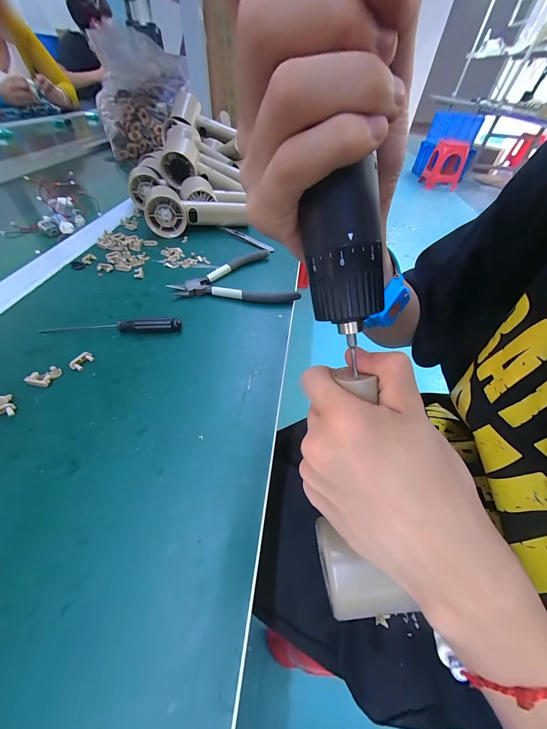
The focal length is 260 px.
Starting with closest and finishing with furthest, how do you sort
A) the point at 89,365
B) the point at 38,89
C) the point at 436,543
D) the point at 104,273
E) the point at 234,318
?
1. the point at 436,543
2. the point at 89,365
3. the point at 234,318
4. the point at 104,273
5. the point at 38,89

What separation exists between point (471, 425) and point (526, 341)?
0.075 metres

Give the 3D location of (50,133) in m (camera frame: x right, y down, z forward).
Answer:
(-0.812, -0.842, 0.956)

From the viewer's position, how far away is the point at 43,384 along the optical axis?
215 mm

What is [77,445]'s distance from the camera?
7.48 inches

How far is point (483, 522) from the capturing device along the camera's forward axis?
0.118 meters

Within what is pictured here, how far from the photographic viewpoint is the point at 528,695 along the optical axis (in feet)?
0.353

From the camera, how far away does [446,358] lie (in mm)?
272

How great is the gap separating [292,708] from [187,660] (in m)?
0.768

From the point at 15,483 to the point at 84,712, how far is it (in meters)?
0.126

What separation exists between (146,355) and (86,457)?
9.9 cm

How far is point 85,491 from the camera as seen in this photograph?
17.0 centimetres

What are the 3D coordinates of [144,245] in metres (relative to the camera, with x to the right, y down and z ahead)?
(-0.187, -0.172, 0.380)

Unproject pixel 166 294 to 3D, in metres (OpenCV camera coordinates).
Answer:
(-0.128, -0.083, 0.312)

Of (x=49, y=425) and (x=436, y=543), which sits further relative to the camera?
(x=49, y=425)

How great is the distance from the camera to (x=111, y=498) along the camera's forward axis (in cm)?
16.9

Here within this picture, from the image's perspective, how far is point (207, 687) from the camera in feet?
0.400

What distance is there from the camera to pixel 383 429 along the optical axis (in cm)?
12.2

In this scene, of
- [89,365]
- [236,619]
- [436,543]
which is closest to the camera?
[436,543]

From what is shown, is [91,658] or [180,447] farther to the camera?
[180,447]

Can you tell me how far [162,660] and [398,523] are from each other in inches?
5.16

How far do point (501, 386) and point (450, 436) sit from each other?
0.135m

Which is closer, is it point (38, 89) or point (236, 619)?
point (236, 619)
